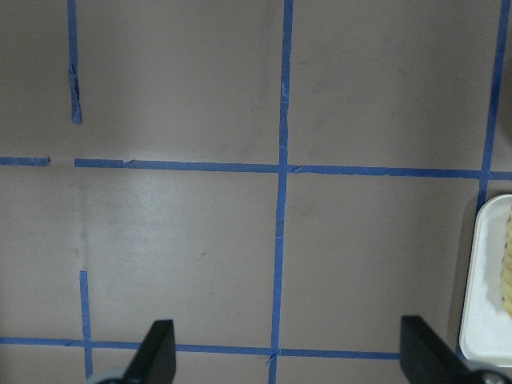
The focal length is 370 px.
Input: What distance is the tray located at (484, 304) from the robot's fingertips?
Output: about 41.3 cm
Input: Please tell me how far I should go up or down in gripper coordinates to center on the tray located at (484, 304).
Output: down: 11.5 cm
